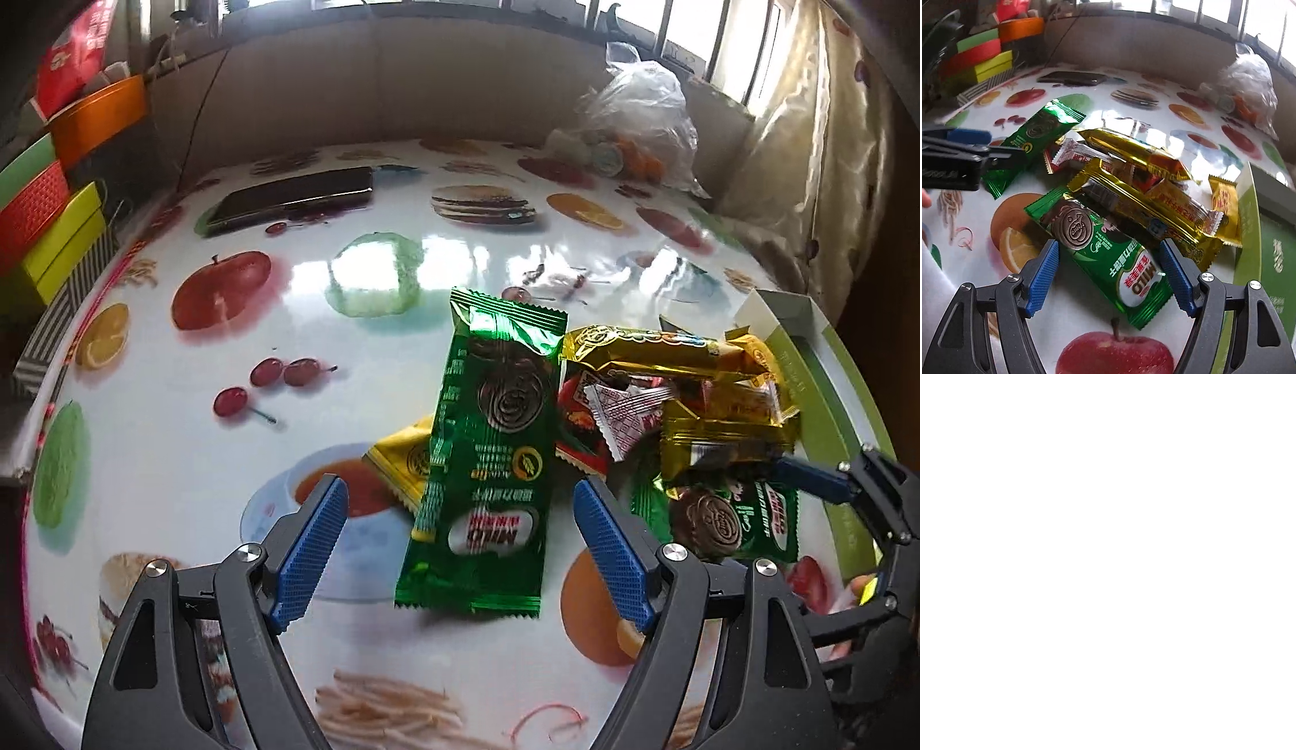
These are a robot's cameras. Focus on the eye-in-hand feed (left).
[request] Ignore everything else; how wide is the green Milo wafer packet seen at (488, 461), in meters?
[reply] Close to 0.046 m.
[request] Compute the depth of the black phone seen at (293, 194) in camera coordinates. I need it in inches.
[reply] The depth is 10.4 in.
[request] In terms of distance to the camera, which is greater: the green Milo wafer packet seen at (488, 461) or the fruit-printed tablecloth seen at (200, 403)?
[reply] The fruit-printed tablecloth is more distant.
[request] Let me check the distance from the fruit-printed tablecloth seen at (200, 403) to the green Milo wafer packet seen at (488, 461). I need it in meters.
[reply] Somewhere around 0.149 m.
